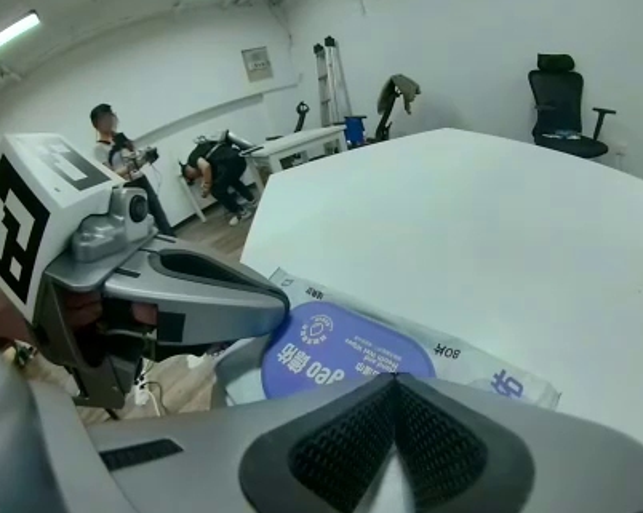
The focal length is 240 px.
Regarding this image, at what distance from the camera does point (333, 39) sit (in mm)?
2655

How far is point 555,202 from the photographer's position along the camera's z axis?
0.20 metres

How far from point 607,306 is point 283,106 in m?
4.56

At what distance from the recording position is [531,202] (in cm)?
22.1

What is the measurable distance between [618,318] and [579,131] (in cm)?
244.9

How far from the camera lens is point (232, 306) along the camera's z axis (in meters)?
0.14

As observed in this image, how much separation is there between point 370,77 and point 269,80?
172.0 cm

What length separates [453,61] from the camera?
1791 millimetres

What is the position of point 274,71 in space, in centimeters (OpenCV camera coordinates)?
(-92.9, -292.2, 343.9)

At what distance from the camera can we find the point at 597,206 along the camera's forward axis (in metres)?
0.17

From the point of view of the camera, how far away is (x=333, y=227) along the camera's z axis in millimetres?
323

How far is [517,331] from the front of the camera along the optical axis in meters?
0.12

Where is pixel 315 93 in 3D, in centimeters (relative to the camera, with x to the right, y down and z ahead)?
(-22.1, -255.5, 347.5)

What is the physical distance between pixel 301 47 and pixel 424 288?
4.47 metres

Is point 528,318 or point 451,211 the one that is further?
point 451,211

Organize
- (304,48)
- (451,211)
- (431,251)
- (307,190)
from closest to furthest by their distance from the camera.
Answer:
(431,251) < (451,211) < (307,190) < (304,48)

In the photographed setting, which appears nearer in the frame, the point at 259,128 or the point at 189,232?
the point at 189,232

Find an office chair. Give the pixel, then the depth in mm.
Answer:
[568,103], 1073 mm
